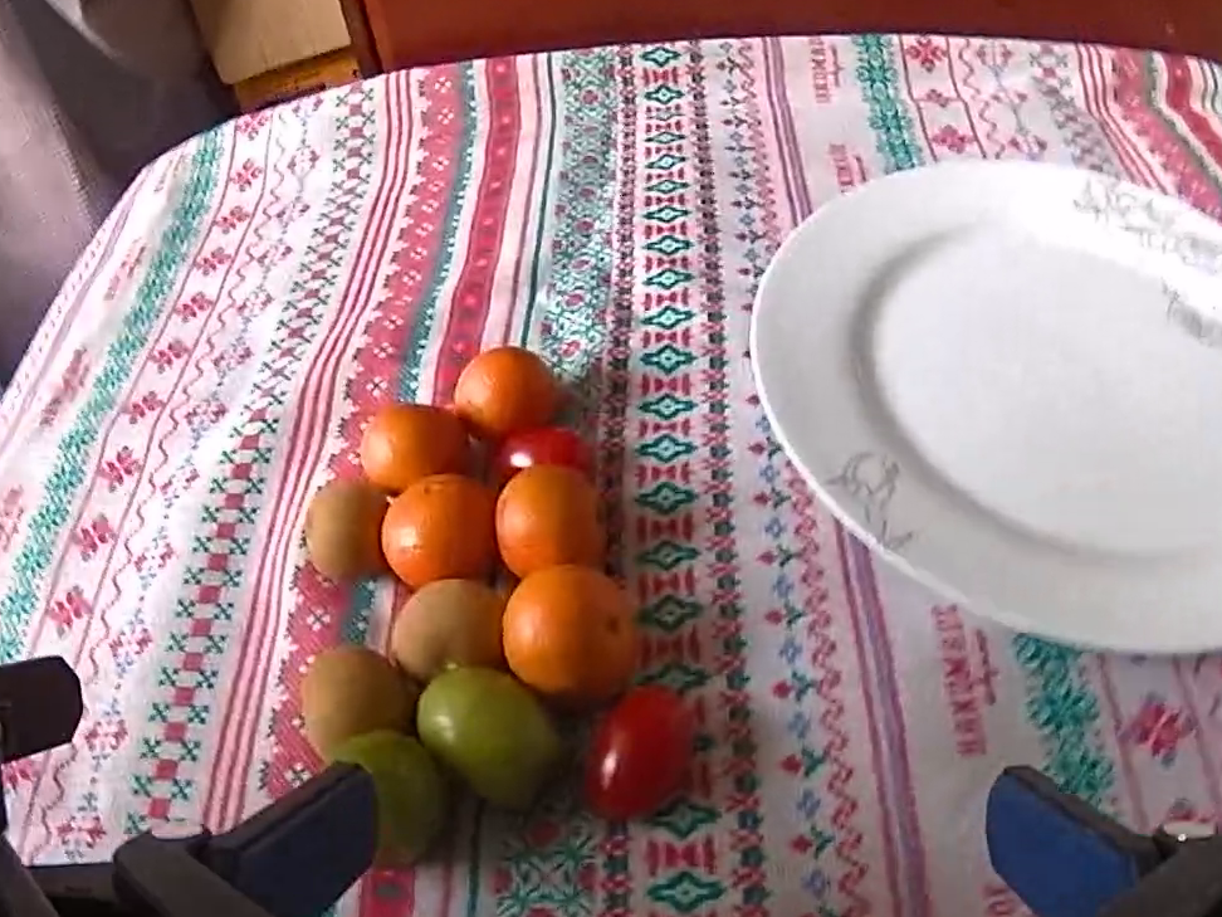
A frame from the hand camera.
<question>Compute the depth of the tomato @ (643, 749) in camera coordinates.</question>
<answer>7.9 inches</answer>
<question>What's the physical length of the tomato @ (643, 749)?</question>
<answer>1.2 inches</answer>
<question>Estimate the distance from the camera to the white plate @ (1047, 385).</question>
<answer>10.5 inches</answer>
